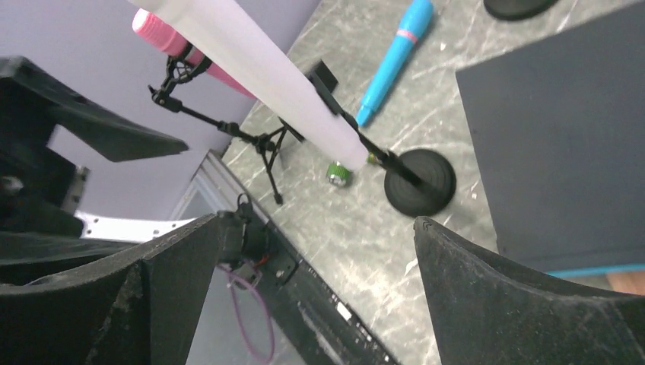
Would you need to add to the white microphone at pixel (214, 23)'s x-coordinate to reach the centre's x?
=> yes
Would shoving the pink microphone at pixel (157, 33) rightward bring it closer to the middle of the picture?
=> yes
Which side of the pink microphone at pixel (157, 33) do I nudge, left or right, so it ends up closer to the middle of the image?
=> left
